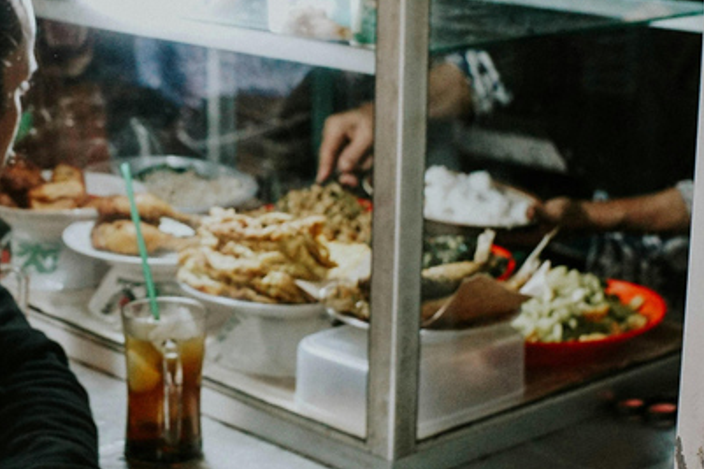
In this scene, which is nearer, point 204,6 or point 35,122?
point 204,6

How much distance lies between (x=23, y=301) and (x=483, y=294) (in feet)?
2.84

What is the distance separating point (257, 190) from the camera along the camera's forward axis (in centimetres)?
221

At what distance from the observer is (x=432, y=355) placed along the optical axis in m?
1.75

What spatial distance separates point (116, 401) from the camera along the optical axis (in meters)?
2.02

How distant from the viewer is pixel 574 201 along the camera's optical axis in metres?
2.47

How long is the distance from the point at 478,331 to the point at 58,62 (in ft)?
2.84

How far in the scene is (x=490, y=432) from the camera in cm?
183

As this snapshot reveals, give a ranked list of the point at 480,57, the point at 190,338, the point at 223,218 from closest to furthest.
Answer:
the point at 190,338 → the point at 223,218 → the point at 480,57

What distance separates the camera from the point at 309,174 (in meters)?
2.20

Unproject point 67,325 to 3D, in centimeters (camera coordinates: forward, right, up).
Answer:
(221, -47, -15)

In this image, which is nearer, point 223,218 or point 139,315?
point 139,315

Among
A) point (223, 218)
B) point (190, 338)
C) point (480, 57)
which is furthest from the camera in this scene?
point (480, 57)

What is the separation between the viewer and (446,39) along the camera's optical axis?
1.65 meters

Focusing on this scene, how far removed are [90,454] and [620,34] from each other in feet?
5.37

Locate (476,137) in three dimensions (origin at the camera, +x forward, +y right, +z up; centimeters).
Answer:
(264, 24, 19)

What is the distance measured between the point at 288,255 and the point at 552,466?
47cm

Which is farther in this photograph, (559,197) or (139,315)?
(559,197)

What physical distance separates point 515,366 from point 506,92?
1.00 metres

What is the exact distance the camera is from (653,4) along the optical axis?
2115 millimetres

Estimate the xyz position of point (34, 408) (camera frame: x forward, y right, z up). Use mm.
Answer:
(1756, -416, -228)

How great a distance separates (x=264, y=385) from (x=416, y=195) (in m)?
0.44

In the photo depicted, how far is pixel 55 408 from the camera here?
5.79 feet
